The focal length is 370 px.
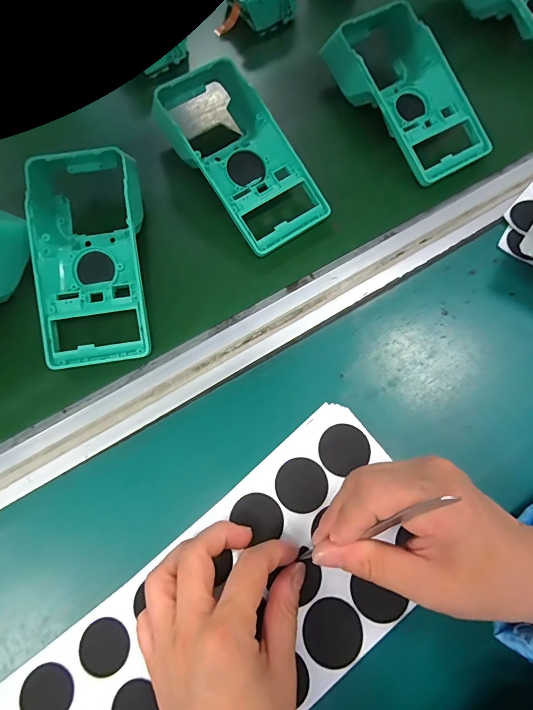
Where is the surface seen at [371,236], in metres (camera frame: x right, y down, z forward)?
(0.097, -0.109, 0.341)

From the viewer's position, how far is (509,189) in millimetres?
338

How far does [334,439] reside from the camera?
10.07 inches

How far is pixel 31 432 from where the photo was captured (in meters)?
0.281

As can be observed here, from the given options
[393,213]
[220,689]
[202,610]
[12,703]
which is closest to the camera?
[220,689]

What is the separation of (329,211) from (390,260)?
0.070 metres

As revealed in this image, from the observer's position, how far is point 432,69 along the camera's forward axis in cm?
35.8

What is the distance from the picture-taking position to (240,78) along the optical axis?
33.1 cm

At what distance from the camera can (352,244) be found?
0.334 metres

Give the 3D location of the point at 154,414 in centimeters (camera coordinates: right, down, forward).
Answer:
(-8.4, 4.5, 27.5)

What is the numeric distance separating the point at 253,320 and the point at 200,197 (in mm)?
136

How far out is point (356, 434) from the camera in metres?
0.256

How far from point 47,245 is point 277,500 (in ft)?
0.878

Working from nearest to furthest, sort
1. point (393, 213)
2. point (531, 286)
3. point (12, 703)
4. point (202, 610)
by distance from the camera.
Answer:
1. point (202, 610)
2. point (12, 703)
3. point (531, 286)
4. point (393, 213)

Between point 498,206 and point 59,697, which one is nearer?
point 59,697

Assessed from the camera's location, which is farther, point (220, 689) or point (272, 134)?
point (272, 134)

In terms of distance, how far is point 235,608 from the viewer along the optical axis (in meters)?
0.179

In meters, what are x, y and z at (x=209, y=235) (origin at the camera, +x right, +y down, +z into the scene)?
(-0.052, -0.110, 0.338)

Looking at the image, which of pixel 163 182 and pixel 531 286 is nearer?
pixel 531 286

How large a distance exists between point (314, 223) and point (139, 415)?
0.729 feet

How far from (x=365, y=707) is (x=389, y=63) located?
0.559 metres

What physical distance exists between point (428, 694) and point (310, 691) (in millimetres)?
81

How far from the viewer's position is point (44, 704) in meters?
0.211
